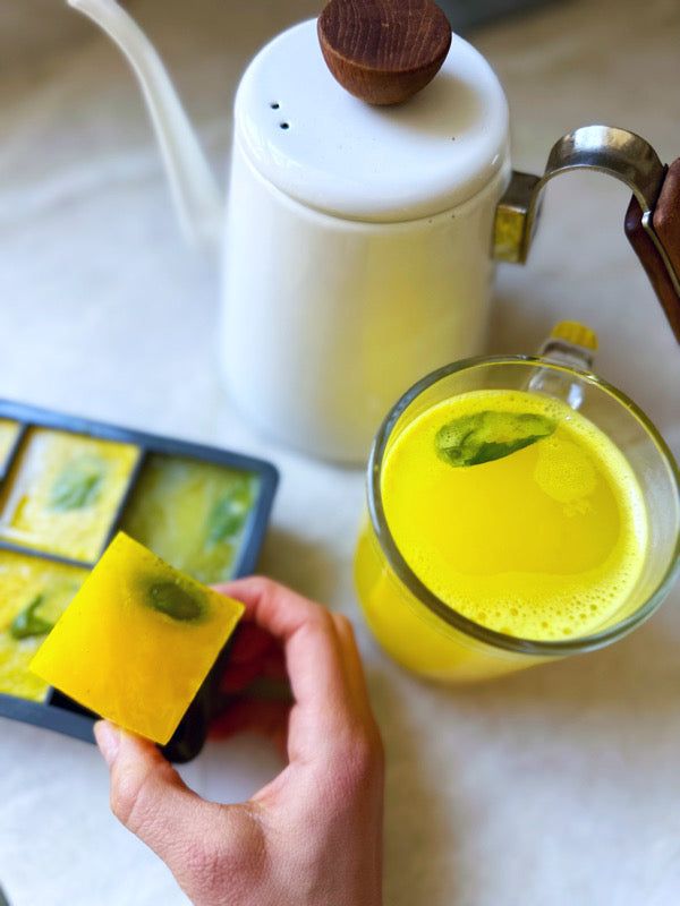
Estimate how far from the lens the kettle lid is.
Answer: 48.1 centimetres
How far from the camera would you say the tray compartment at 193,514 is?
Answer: 57.4 centimetres
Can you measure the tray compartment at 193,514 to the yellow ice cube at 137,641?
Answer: 9.6 centimetres
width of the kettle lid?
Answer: 9.0 centimetres
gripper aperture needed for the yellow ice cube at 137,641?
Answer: 5.2 centimetres
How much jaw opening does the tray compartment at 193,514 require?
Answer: 4.8 centimetres
